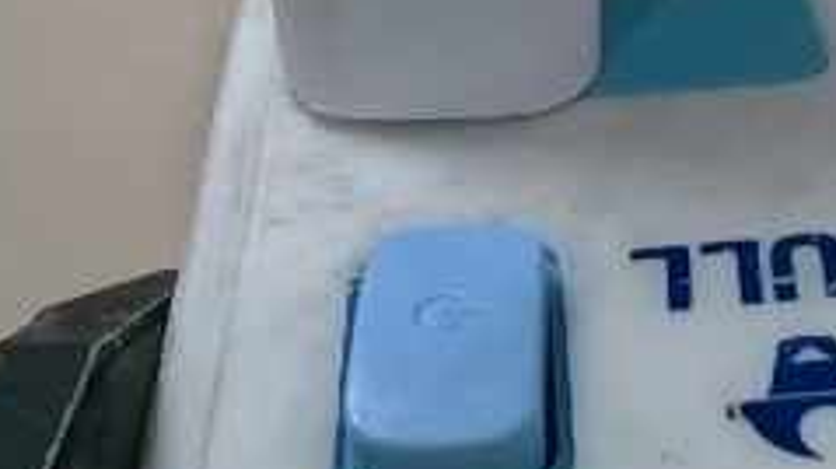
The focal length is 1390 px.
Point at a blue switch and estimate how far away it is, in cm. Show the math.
Position in the image: (456, 323)
Edges: (347, 361), (557, 368)
Size in pixels = √((557 - 347)² + (368 - 361)²) = 210 px
Real size ≈ 1.1 cm
Distance = focal length × real size / size in pixels = 1390 × 1.1 / 210 = 7.3 cm
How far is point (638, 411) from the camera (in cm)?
7.3
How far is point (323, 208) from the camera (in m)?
0.09
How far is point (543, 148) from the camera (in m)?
0.09
